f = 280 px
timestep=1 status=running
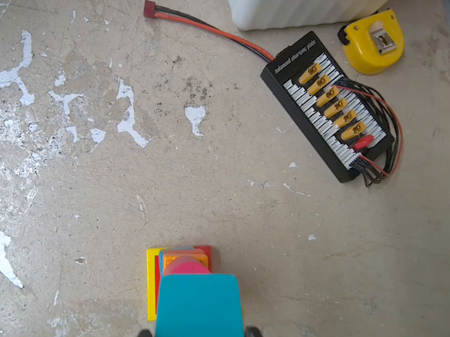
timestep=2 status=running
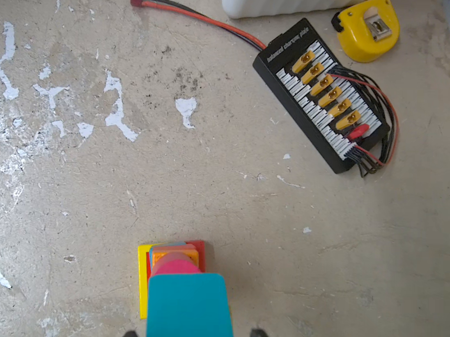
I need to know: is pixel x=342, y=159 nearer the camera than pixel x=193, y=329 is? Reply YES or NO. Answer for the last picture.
NO
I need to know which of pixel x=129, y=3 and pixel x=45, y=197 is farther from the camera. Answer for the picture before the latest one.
pixel x=129, y=3
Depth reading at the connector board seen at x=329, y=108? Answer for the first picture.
307 mm
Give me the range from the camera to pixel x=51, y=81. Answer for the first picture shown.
259 mm
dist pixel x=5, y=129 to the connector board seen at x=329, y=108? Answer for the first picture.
319 mm
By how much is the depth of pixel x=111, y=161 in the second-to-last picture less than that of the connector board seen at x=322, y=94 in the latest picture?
42 mm
